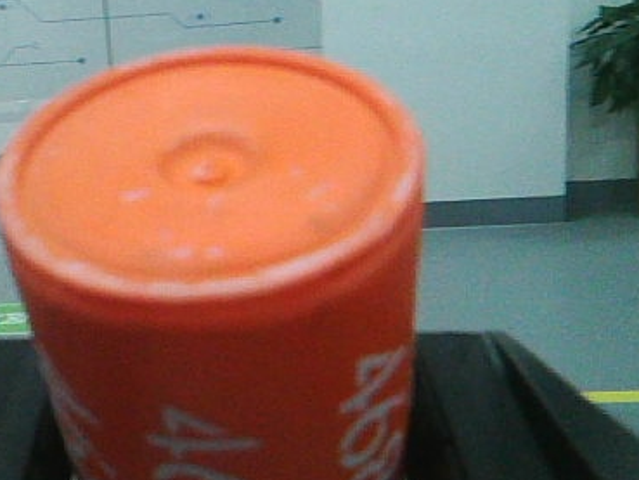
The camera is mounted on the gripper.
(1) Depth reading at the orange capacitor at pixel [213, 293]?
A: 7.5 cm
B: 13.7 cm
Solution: A
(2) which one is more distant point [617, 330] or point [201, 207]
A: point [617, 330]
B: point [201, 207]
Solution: A
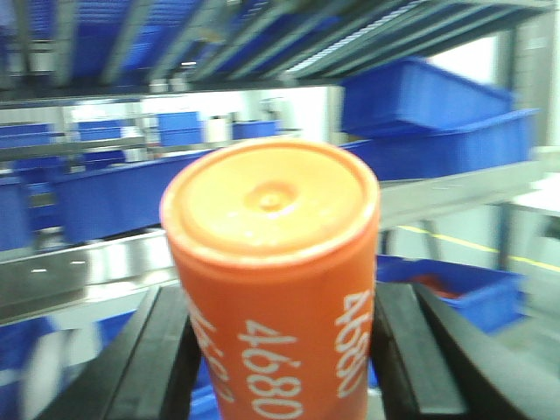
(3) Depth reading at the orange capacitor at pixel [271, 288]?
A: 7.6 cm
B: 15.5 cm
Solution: A
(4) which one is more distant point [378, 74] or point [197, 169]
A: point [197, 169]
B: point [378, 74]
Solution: B
